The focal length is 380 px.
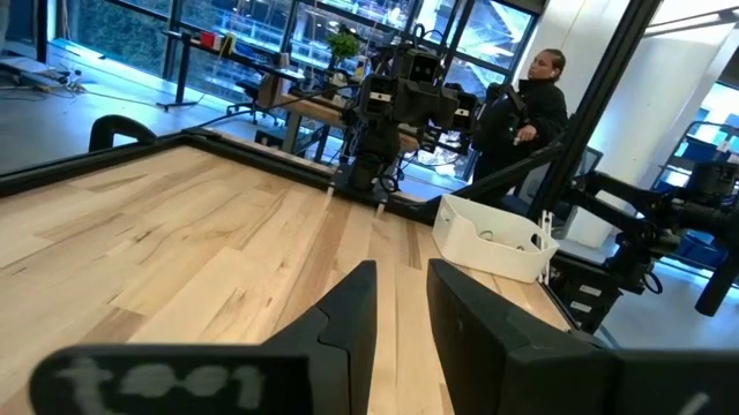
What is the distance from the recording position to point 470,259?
2.097ft

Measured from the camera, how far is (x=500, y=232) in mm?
763

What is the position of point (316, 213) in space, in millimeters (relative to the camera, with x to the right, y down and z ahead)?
(-95, 4, 647)

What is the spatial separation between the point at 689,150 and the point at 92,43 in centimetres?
683.8

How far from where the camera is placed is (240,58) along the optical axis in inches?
157.27

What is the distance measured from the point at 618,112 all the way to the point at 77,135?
487.3cm

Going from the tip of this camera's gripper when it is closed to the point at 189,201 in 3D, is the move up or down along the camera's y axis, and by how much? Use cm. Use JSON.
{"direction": "up", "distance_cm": 3.4}

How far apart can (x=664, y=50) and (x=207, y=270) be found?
185.23 inches

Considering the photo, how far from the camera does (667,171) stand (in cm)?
382.8

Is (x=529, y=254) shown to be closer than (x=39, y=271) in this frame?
No

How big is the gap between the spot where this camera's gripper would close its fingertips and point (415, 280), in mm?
437

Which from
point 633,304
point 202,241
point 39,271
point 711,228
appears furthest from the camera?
point 633,304

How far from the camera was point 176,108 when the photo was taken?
4160mm

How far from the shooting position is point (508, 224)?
0.757m

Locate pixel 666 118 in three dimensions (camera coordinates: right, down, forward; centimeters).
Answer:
(285.8, -90.3, 358.5)

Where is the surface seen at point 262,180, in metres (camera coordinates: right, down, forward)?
(-0.206, -0.058, 0.705)

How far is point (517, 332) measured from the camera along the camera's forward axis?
0.212 ft

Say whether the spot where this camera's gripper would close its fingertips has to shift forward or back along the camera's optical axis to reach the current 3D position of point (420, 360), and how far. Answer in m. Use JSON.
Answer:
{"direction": "forward", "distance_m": 0.270}

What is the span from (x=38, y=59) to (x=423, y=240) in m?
5.199

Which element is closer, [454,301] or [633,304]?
[454,301]

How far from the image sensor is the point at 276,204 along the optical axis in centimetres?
62.3

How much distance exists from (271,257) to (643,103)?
14.582ft

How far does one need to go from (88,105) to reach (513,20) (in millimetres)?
4407

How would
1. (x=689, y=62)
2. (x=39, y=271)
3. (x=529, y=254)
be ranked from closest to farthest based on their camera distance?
(x=39, y=271)
(x=529, y=254)
(x=689, y=62)

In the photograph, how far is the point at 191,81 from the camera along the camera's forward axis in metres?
4.499

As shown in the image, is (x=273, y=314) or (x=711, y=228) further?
(x=711, y=228)

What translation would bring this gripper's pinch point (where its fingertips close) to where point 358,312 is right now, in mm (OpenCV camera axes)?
(-13, 1, -37)
